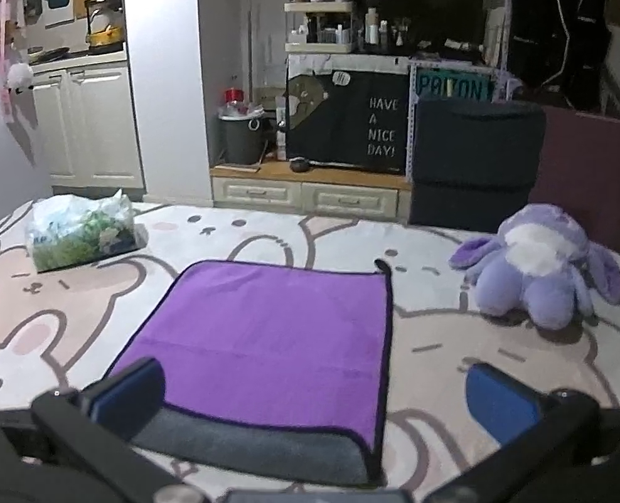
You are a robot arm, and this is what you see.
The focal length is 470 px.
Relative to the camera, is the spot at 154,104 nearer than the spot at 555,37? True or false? false
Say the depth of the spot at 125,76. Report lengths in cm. 232 cm, roughly.
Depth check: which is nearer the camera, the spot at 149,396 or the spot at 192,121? That's the spot at 149,396.
